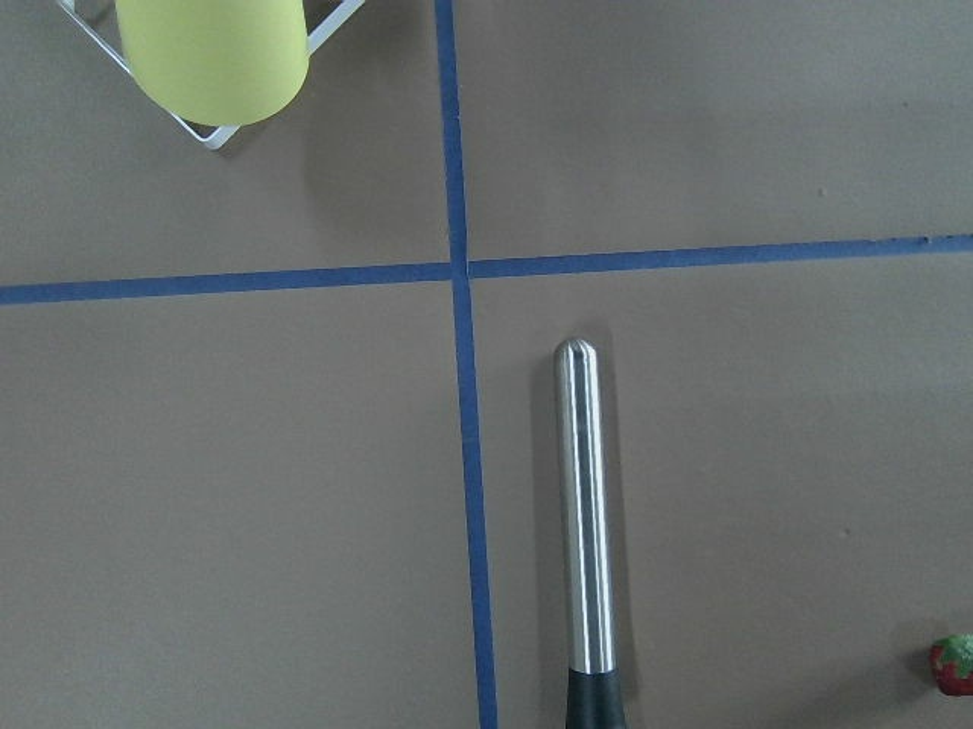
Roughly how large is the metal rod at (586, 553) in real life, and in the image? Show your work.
Actual size ≈ 17.3 cm
Opposite edges: (576, 339), (593, 672)
Size in the image = √((593 - 576)² + (672 - 339)²) = 333 px
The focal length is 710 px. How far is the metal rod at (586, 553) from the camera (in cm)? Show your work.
Depth = focal length · actual size / size in the image = 710 · 17.3 / 333 = 36.9 cm
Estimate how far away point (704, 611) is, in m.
0.389
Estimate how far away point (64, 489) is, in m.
0.372
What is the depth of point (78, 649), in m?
0.371
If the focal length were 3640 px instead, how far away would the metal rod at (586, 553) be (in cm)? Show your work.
Depth = focal length · actual size / size in the image = 3640 · 17.3 / 333 = 189.1 cm
